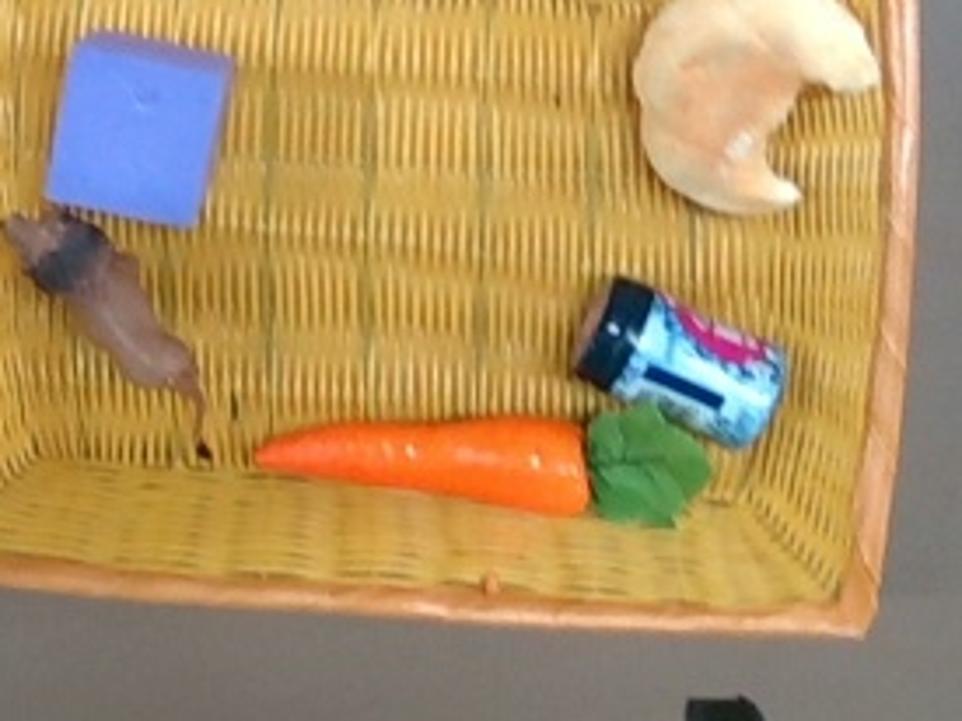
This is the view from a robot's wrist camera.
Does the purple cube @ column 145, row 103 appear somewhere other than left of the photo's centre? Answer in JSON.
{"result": "no"}
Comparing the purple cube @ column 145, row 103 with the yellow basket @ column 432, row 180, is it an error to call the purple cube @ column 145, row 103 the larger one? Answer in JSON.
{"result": "yes"}
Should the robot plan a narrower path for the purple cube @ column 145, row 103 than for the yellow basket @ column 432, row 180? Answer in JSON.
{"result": "yes"}
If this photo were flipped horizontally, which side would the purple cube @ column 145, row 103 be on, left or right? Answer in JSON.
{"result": "right"}
